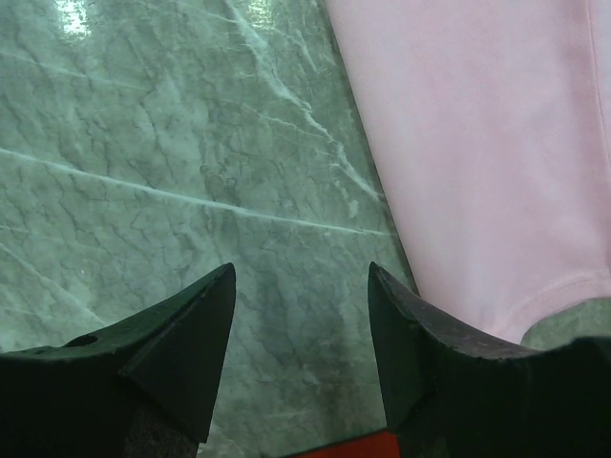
1. Pixel (x=179, y=366) — depth? Use centimetres. A rough figure will do.
Approximately 9 cm.
2. Which is nearer to the camera, would you say: pixel (x=581, y=114) or pixel (x=28, y=168)?
I'd say pixel (x=28, y=168).
3. I'm checking: pixel (x=198, y=341) further than 5 cm from the camera?
Yes.
4. What is the depth value of pixel (x=440, y=240)? Use centimetres. A rough figure will do.
It's about 21 cm away.
